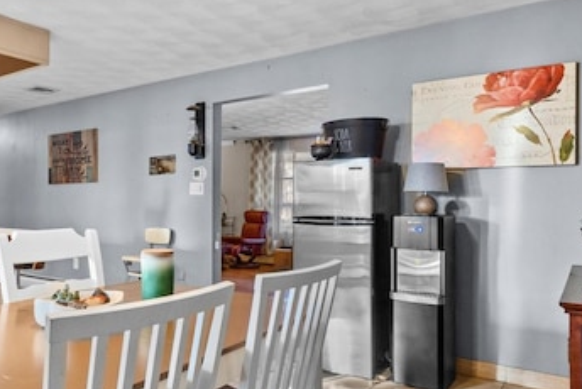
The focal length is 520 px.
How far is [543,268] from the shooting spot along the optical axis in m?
3.47

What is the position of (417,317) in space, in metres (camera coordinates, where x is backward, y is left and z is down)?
(-3.35, -0.74, 0.76)

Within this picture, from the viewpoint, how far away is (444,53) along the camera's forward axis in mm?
3766

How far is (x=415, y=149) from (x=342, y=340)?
1405 mm

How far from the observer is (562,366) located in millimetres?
3414

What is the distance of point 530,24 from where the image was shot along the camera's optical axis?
139 inches

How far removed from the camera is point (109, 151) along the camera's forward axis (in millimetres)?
5504

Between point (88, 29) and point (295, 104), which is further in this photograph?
point (295, 104)

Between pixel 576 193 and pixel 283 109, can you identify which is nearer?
pixel 576 193

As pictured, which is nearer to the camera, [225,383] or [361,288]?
[225,383]

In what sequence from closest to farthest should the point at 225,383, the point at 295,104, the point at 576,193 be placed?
the point at 225,383 → the point at 576,193 → the point at 295,104

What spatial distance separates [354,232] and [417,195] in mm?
632

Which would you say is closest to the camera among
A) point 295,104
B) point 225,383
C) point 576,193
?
point 225,383

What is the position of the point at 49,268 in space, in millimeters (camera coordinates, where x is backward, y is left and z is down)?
(-6012, 3009, 921)

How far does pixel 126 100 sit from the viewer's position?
539 centimetres

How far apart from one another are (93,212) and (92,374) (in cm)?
520

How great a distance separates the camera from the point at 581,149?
11.1 feet

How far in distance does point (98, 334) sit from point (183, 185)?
429 centimetres

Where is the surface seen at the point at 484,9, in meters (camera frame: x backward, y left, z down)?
(-3.57, -1.19, -1.17)

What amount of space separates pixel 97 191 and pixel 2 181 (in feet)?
6.57

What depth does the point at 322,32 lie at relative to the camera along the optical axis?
3876mm

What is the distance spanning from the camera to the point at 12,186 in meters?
6.43

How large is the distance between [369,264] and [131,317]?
2.69m
